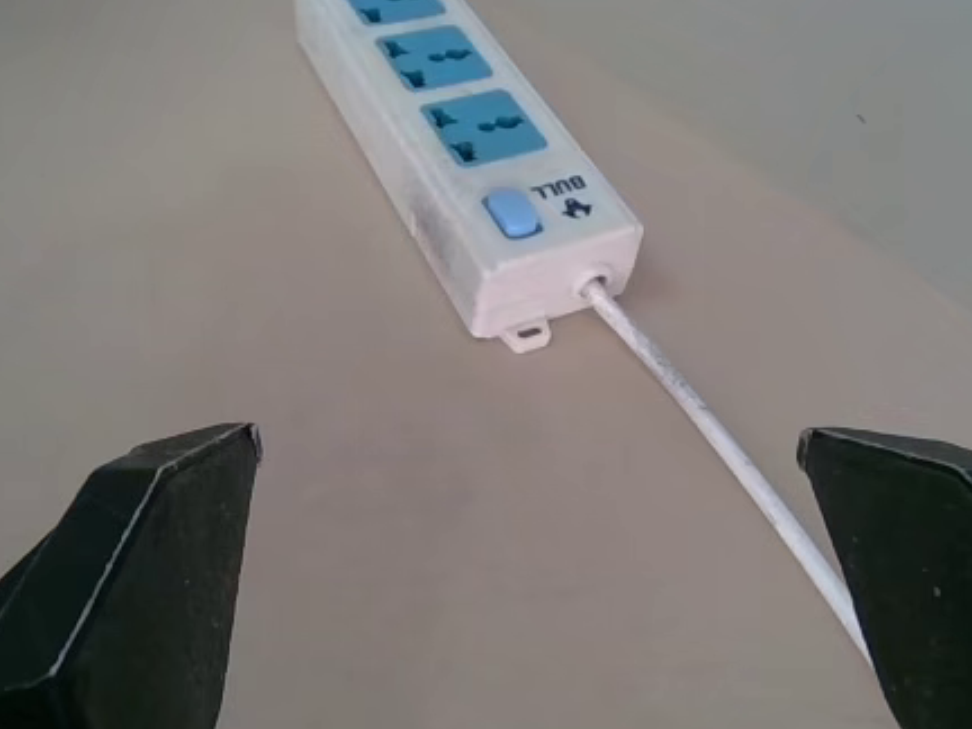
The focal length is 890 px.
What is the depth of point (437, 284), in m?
0.29
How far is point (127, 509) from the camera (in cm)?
7.0
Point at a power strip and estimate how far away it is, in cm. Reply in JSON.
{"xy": [514, 219], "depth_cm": 25.4}
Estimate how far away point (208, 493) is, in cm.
8.6
